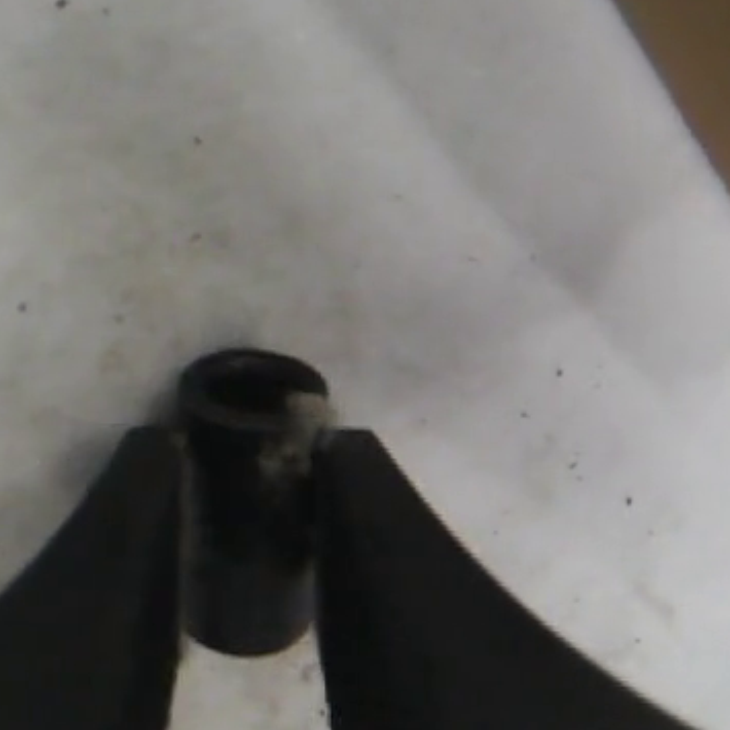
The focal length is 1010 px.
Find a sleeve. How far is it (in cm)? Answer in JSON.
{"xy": [251, 535], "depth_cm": 11.2}
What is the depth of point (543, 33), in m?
0.128
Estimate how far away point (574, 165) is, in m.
0.139
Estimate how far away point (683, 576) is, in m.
0.189
